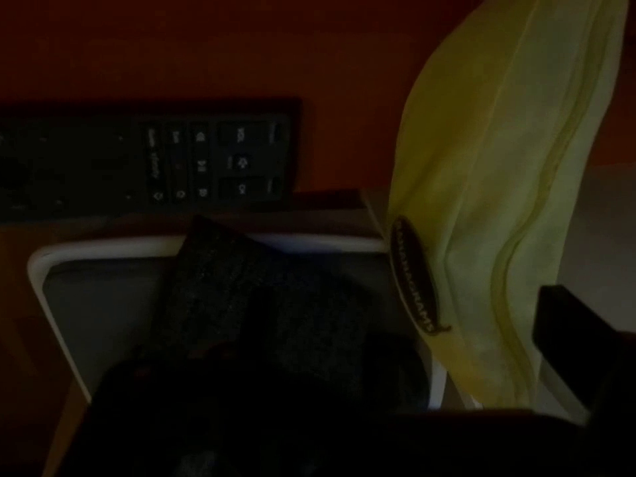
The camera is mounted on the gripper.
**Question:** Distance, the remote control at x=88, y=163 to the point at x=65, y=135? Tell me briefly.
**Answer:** Somewhere around 12 mm.

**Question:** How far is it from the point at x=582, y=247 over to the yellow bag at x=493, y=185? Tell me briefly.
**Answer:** Close to 356 mm.

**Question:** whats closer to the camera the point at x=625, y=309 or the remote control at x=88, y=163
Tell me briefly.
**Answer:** The remote control at x=88, y=163, I think.

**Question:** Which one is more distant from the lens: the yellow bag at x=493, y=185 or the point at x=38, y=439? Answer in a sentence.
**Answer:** It's the point at x=38, y=439.

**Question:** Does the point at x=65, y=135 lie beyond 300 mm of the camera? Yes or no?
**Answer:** no

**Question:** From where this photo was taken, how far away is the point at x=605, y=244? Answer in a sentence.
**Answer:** The point at x=605, y=244 sits about 451 mm away.

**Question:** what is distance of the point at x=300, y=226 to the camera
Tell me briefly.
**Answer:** About 506 mm from the camera.

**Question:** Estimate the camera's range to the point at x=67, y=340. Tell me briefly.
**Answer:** Close to 517 mm.

